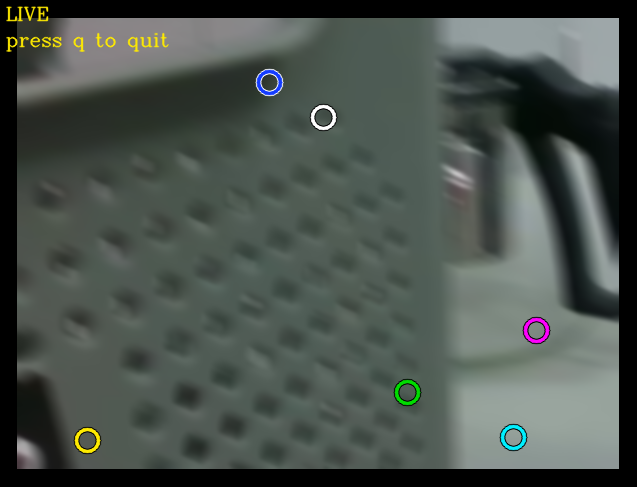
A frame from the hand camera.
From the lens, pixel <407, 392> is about 27.3 cm away.
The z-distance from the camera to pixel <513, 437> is 41.4 cm.
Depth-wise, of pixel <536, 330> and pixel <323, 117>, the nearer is pixel <323, 117>.
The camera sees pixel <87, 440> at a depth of 19.3 cm.
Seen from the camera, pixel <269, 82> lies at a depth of 22.3 cm.
